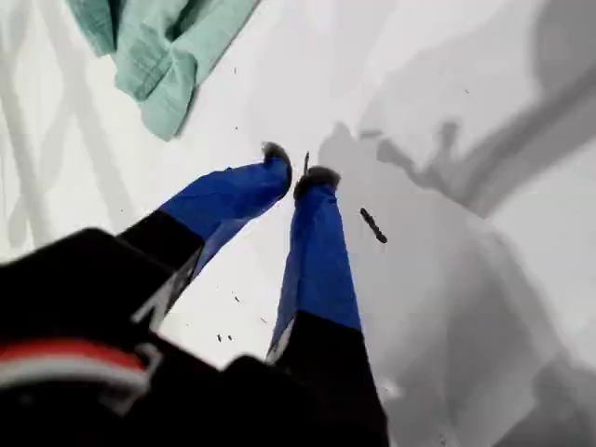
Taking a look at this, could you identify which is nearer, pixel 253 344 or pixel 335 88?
pixel 335 88

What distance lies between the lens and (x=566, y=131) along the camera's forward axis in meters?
0.146

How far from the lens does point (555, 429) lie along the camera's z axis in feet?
0.527

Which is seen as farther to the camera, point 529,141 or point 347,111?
point 347,111

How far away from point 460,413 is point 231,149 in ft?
0.536

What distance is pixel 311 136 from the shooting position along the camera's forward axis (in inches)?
8.17

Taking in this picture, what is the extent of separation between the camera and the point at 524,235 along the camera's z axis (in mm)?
159

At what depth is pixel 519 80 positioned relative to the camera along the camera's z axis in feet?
0.503

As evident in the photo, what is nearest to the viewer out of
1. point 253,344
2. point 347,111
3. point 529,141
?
point 529,141

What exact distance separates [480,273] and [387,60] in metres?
0.089

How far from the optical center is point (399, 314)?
0.193 m

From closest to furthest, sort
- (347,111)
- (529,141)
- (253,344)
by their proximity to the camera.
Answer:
1. (529,141)
2. (347,111)
3. (253,344)

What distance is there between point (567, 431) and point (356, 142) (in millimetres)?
131

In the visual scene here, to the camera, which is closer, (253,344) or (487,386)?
(487,386)

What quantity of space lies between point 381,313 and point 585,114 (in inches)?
4.16

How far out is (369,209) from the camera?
7.68 inches

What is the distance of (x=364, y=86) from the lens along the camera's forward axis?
0.618 feet

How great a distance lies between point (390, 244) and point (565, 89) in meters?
0.082

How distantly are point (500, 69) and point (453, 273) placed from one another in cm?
7.5

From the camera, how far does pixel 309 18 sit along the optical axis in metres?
0.199

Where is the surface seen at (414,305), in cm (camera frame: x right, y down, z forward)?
(4.9, 3.4, 18.8)

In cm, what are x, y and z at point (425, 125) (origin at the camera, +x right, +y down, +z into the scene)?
(5.0, -3.8, 17.5)

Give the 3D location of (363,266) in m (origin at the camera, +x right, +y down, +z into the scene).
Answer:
(0.030, 0.019, 0.201)
